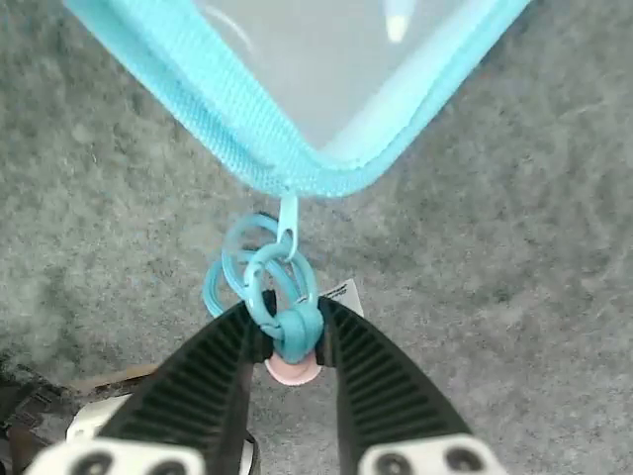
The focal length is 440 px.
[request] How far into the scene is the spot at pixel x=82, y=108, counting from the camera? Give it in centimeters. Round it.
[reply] ~19 cm
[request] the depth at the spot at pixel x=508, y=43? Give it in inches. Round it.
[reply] ~7 in
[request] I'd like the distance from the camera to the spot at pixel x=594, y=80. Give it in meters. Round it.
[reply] ~0.19 m
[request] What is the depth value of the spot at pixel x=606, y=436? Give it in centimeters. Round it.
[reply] ~27 cm
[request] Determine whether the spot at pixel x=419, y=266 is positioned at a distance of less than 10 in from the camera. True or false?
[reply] true
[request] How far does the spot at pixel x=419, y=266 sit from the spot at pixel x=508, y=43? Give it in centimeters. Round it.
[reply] ~11 cm
